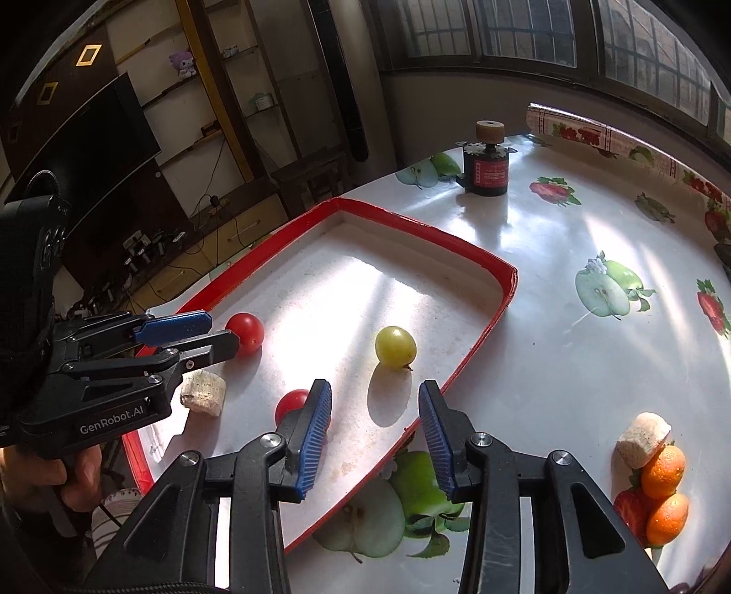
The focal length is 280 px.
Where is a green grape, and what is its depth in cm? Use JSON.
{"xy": [394, 343], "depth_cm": 16.7}
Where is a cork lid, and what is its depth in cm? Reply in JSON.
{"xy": [491, 133], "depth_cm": 24.3}
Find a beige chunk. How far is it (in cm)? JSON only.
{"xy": [201, 388], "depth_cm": 15.7}
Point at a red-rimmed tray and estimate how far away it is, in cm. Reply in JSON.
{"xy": [351, 269], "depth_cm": 24.6}
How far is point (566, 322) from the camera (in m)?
0.18
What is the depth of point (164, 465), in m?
0.15
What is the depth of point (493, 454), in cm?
7.0
